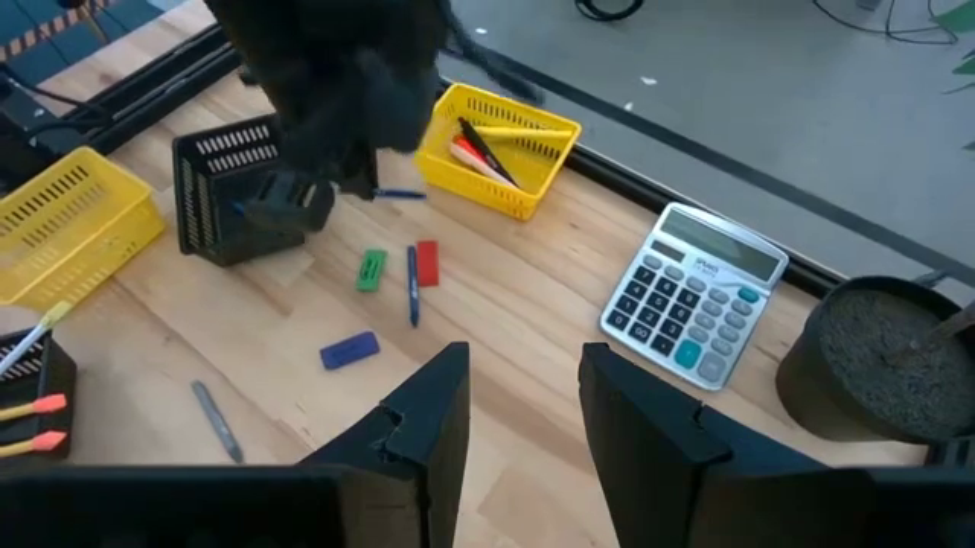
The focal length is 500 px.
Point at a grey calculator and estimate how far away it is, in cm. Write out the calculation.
Position in the image: (692, 294)
Edges: (634, 260), (755, 325)
Apparent size = √((755 - 634)² + (325 - 260)²) = 137 px
Real size ≈ 11.8 cm
Depth = focal length · real size / apparent size = 500 · 11.8 / 137 = 43.1 cm
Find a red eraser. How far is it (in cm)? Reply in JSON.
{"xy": [428, 268], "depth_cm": 48.6}
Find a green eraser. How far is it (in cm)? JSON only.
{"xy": [374, 259], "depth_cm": 49.1}
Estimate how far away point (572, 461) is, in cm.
39.6
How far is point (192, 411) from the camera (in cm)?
42.1
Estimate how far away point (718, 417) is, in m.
0.071
